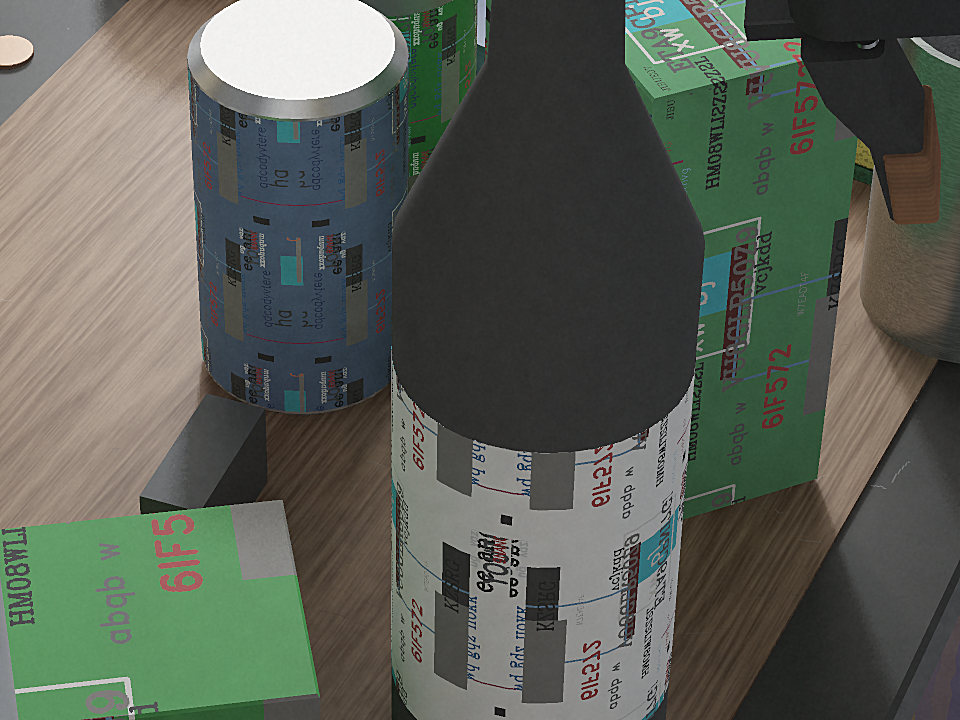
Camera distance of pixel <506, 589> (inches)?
The camera sees pixel <506, 589> at a depth of 31.0 in.
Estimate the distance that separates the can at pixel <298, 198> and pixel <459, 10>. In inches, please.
The straight-line distance between the can at pixel <298, 198> and pixel <459, 10> is 5.2 in.
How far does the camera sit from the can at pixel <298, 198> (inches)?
From where the picture was taken, the can at pixel <298, 198> is about 36.7 in away.
